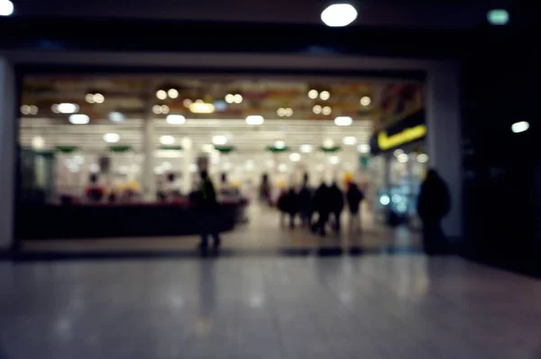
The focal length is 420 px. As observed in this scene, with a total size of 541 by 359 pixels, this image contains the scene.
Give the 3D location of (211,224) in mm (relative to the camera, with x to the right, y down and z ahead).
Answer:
(-1190, 899, 8438)

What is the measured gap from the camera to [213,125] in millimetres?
18266

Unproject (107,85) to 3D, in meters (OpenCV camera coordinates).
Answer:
(-5.22, -3.02, 13.43)

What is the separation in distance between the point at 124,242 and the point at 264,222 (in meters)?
6.82

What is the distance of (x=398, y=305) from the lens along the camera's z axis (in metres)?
4.32

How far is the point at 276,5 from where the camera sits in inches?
251

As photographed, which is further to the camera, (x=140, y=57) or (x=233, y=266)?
(x=140, y=57)

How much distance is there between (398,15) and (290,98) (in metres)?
8.26

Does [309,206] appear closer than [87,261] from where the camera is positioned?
No

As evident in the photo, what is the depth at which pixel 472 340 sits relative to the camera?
3320 mm

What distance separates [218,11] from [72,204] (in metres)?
6.65

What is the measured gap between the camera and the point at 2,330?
11.7 ft

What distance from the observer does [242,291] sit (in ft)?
16.0

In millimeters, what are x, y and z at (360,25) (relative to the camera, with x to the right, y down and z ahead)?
(1451, -2486, 6770)

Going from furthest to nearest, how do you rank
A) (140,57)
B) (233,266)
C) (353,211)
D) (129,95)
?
(129,95) > (353,211) > (140,57) > (233,266)

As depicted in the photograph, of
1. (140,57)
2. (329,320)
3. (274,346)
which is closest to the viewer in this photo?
(274,346)

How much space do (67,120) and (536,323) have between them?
17.1 meters

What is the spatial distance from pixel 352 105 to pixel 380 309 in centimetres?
1265

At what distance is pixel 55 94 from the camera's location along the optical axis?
14328mm

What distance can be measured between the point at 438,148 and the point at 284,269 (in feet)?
15.2

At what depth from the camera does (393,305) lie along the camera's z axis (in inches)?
170

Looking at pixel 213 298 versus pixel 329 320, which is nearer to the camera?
pixel 329 320

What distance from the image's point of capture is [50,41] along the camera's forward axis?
7.01 m
